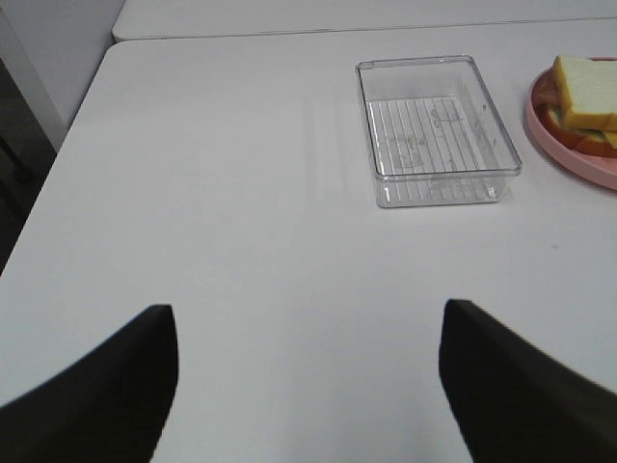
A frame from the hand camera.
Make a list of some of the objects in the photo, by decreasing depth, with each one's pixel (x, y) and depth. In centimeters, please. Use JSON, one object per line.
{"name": "yellow bread slice", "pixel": [587, 89], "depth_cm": 49.3}
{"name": "yellow bread slice", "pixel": [593, 142], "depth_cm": 49.1}
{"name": "pink plate", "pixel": [601, 171], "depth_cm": 45.9}

